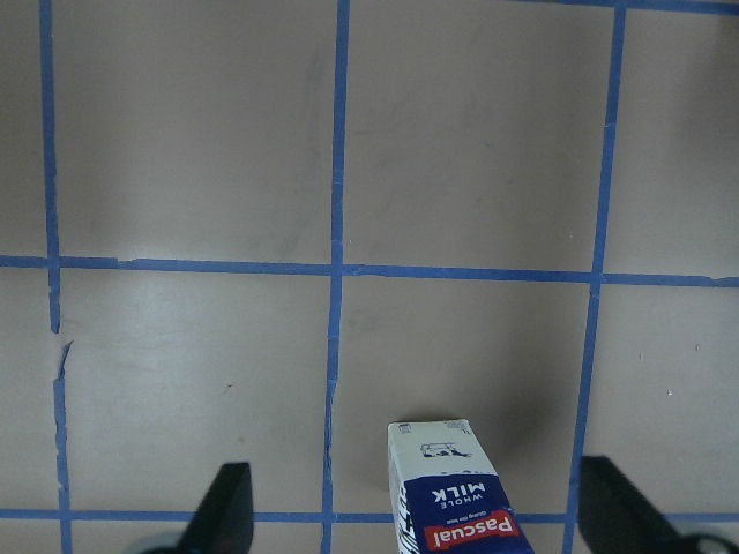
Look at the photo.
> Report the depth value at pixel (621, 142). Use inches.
18.6 inches
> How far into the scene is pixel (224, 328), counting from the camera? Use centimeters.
47.8 centimeters
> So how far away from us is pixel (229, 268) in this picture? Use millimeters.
471 millimeters
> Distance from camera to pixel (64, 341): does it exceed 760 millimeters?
No
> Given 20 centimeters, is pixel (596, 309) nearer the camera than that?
No
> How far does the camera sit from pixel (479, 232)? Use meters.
0.477 meters
